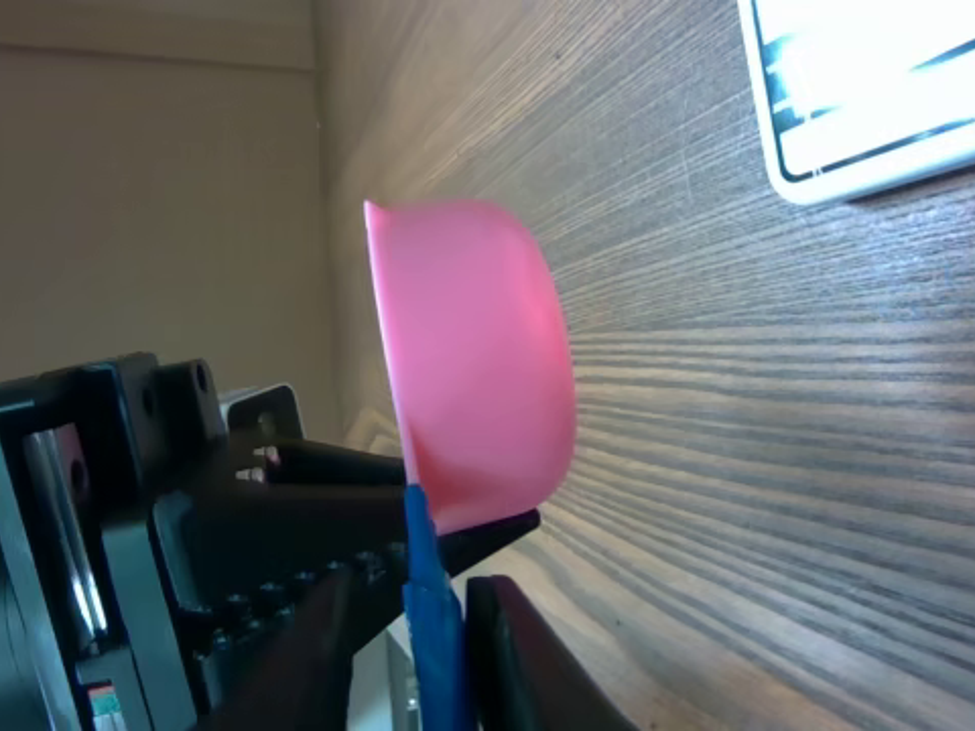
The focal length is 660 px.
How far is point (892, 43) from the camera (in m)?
0.147
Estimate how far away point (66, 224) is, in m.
0.750
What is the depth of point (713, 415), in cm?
23.4
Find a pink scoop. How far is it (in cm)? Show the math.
Pixel: (472, 317)
Endpoints: (450, 201), (507, 517)
Span in pixels = √((507 - 450)² + (517 - 201)²) = 321 px
Actual span ≈ 6.6 cm
Distance = focal length × actual span / span in pixels = 660 × 6.6 / 321 = 13.6 cm
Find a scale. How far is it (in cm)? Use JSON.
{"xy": [908, 88], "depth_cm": 14.6}
